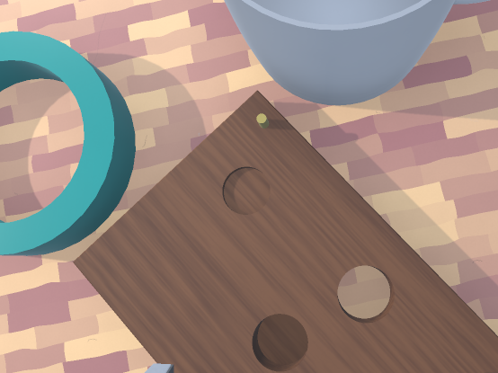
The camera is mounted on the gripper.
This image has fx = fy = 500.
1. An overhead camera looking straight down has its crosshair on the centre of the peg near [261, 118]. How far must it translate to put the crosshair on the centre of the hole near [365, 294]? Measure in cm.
Approx. 9 cm
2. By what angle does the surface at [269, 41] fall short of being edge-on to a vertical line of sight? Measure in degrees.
Approx. 1°
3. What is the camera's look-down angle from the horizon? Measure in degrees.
Approx. 77°
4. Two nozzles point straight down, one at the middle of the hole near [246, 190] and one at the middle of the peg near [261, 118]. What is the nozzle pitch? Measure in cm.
Approx. 3 cm
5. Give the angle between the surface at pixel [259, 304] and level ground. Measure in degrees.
Approx. 0°
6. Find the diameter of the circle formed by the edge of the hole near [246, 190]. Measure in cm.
Approx. 2 cm
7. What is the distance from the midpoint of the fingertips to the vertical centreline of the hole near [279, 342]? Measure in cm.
Approx. 2 cm
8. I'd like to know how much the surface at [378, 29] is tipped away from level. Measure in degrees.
Approx. 90°
